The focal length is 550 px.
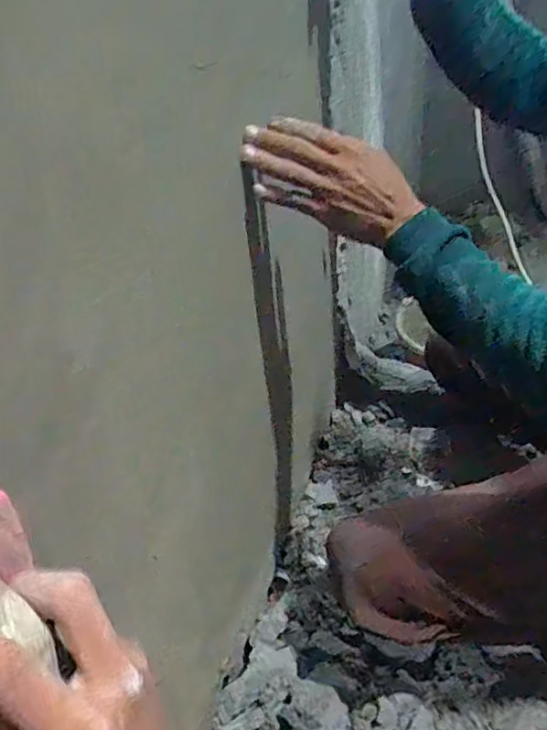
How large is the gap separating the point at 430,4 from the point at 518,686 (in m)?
0.892

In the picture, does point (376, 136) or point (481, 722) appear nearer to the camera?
point (481, 722)

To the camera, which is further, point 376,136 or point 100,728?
point 376,136

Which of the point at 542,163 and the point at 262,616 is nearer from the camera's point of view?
the point at 262,616

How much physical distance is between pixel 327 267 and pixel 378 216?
37.2cm

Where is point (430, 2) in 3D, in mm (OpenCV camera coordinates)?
(212, -490, 745)

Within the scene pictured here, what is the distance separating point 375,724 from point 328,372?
21.38 inches

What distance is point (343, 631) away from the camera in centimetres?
75.3

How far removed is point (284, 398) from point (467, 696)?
43.0 centimetres

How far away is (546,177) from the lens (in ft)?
5.890

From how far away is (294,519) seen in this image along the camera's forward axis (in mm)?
903

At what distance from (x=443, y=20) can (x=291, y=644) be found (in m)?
0.855

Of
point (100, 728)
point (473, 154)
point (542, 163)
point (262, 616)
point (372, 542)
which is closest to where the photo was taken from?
point (100, 728)

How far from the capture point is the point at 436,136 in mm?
1276

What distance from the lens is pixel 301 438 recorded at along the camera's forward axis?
37.50 inches

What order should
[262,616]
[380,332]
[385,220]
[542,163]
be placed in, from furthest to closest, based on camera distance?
[542,163]
[380,332]
[262,616]
[385,220]

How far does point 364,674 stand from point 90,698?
55.6 centimetres

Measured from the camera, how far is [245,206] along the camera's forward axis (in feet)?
1.824

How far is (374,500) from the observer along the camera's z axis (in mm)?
926

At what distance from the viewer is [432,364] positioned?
104.2 cm

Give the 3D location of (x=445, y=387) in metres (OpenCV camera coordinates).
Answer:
(0.317, 0.041, 1.012)

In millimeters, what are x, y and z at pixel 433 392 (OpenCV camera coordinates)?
(303, 53, 1046)

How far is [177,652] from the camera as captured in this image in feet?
1.974
